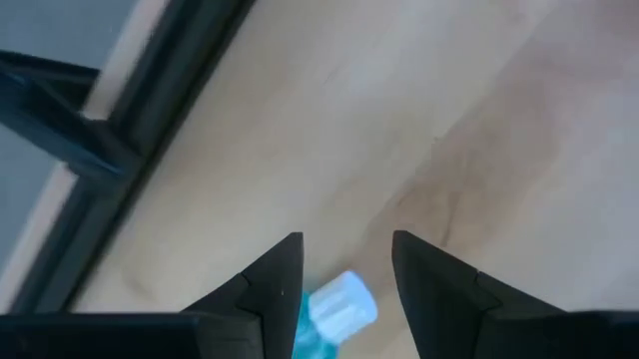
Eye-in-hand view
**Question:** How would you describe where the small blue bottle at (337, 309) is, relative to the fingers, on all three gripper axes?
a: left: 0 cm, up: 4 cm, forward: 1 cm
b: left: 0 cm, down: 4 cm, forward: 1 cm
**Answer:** b

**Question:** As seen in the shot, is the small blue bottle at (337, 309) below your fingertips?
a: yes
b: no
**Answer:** a

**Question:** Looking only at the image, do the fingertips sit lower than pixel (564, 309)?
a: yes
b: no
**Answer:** b

